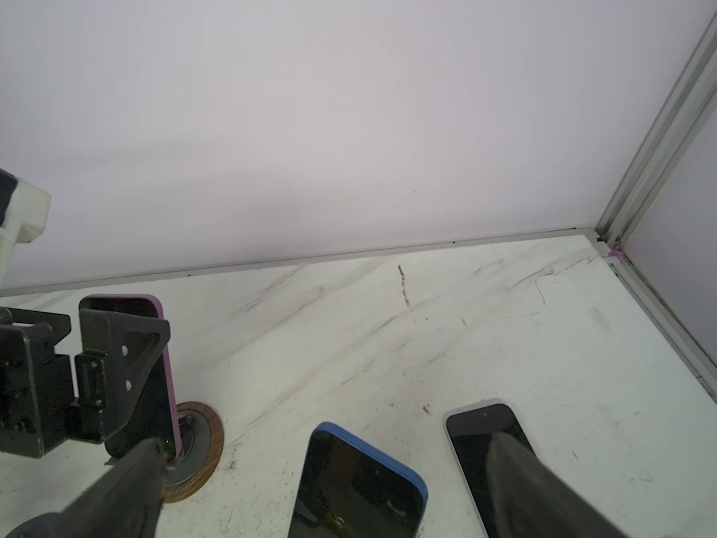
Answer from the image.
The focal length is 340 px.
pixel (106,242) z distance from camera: 0.49 metres
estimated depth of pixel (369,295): 0.48 metres
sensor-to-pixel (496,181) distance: 0.50 metres
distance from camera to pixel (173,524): 0.31 metres
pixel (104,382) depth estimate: 0.18 metres
